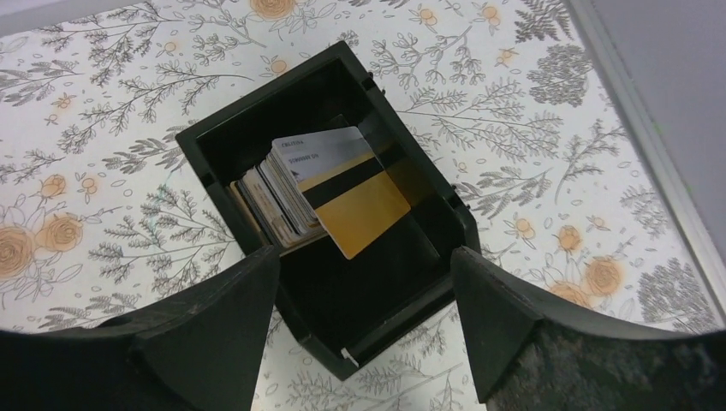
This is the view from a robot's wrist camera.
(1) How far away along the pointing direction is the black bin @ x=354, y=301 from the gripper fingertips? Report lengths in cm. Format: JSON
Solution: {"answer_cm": 4.2}
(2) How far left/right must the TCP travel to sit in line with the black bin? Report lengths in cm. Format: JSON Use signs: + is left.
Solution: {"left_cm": 0.9}
